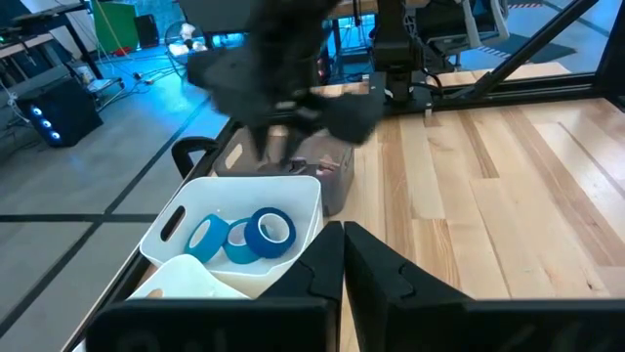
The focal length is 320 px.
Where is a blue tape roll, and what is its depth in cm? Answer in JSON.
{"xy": [270, 216], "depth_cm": 40.3}
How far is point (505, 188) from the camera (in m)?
0.439
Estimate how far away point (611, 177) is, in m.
0.420
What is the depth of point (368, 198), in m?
0.469
